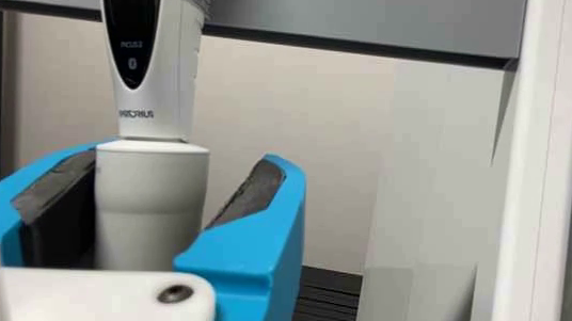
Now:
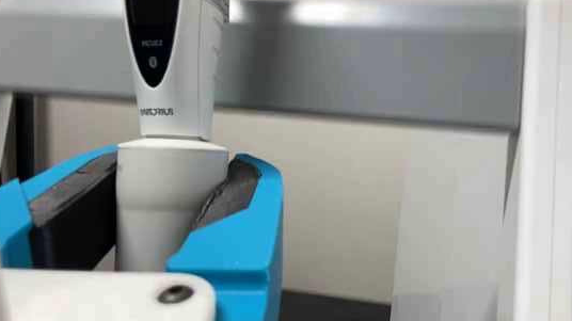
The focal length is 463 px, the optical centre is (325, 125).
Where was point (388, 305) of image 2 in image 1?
[360, 277]
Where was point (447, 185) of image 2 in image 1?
[429, 147]
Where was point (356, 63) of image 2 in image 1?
out of view
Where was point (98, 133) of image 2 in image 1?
[69, 93]
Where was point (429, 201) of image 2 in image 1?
[409, 165]
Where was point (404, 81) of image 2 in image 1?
[399, 7]
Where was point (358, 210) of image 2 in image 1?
[334, 184]
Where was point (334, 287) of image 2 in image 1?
[306, 259]
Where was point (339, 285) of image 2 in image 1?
[312, 257]
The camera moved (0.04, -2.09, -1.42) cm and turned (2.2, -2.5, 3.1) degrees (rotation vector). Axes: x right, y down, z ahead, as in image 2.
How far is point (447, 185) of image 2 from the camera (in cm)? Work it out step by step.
Same point in image 1: (429, 147)
Lens distortion: small
Without the rotation = (429, 147) rotated by (-2.2, 2.5, -3.1) degrees = (452, 159)
Parallax in y = 159 − 185 = -26 px
Pixels from centre = 159 − 125 = 34 px
Depth = (focal length × move down − pixels from centre × move ahead) ÷ parallax = (463 × (-2.09) − 34 × (-1.42)) ÷ (-26) = (-967.67 − (-48.28)) ÷ (-26) = -919.39 ÷ (-26) = 35.4 cm
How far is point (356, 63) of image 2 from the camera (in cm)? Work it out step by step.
Same point in image 1: out of view, so can't triangulate
Estimated depth ≈ 18.9 cm
